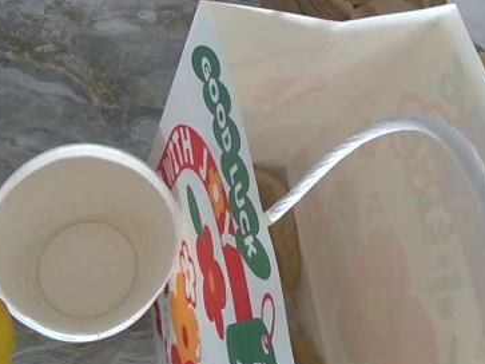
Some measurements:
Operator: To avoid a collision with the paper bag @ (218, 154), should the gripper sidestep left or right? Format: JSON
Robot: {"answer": "right"}
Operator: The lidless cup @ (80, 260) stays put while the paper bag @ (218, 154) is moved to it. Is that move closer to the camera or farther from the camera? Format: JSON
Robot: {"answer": "farther"}
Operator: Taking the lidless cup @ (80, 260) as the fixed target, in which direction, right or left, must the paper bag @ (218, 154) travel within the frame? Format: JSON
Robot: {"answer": "left"}
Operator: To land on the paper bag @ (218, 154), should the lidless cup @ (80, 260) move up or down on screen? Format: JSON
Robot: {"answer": "up"}
